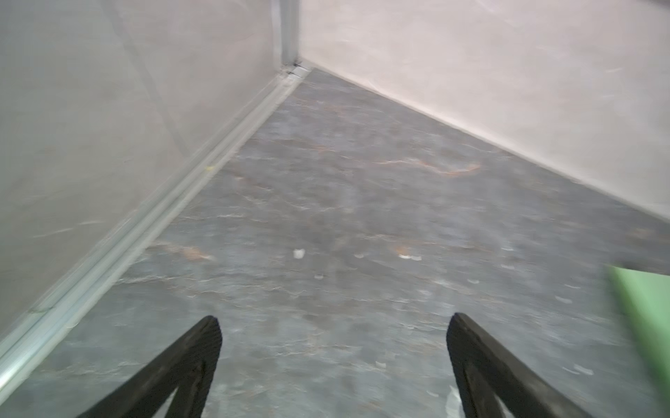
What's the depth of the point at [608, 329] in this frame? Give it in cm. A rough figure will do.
Approx. 28 cm.
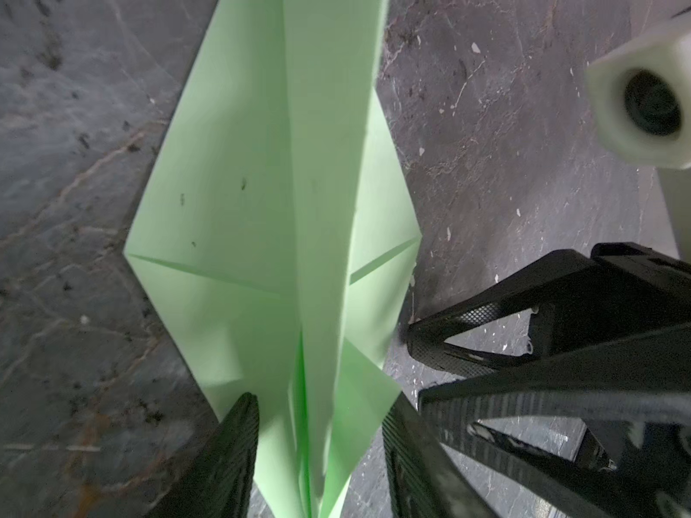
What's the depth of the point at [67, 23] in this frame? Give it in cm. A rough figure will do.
Approx. 6 cm.
